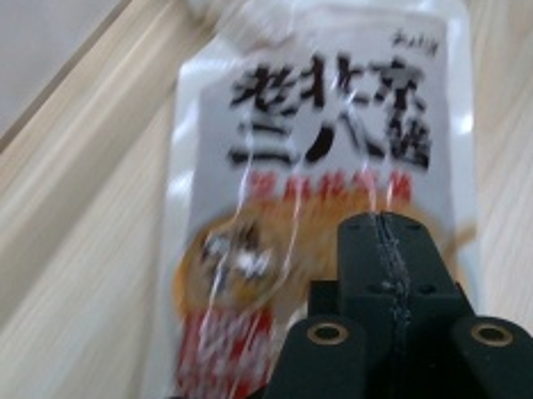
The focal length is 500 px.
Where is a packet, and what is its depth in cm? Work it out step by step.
Location: (308, 133)
Endpoints: (167, 193), (470, 181)
Size in pixels = √((470 − 167)² + (193 − 181)²) = 303 px
Real size ≈ 9.4 cm
Depth = focal length × real size ÷ size in pixels = 500 × 9.4 ÷ 303 = 15.5 cm
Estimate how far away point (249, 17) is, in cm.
16.1
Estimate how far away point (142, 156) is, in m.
0.149
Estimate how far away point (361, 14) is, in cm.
17.5
